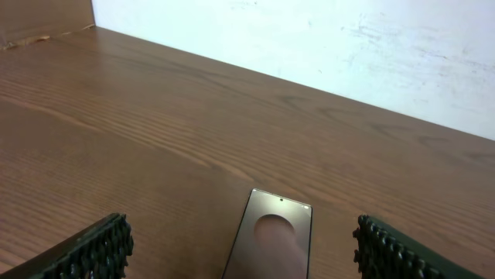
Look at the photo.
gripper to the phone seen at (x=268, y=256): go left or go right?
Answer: Right.
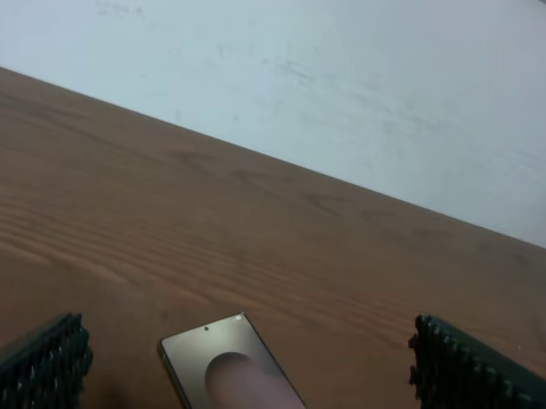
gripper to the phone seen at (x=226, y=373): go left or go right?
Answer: Left.
